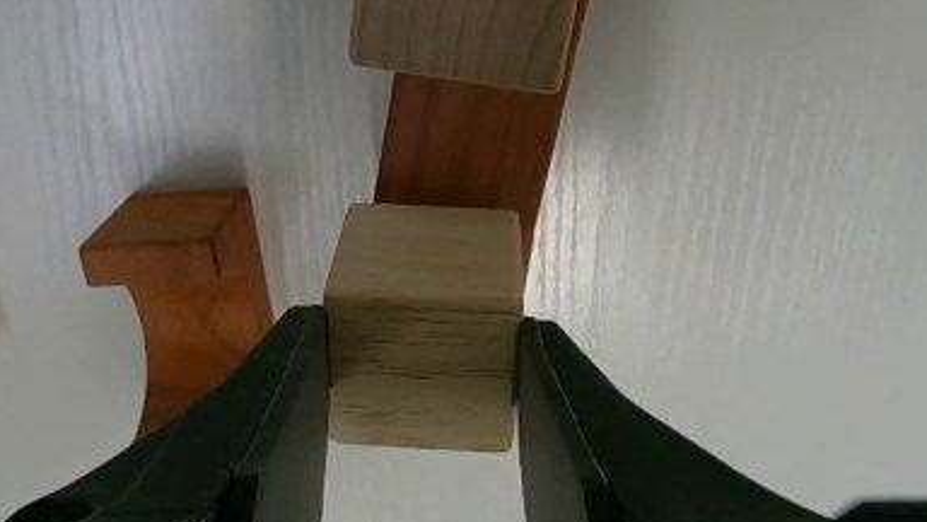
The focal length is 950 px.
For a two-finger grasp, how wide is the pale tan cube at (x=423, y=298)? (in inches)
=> About 1.1 inches
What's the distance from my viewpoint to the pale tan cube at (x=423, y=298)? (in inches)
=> About 5.5 inches
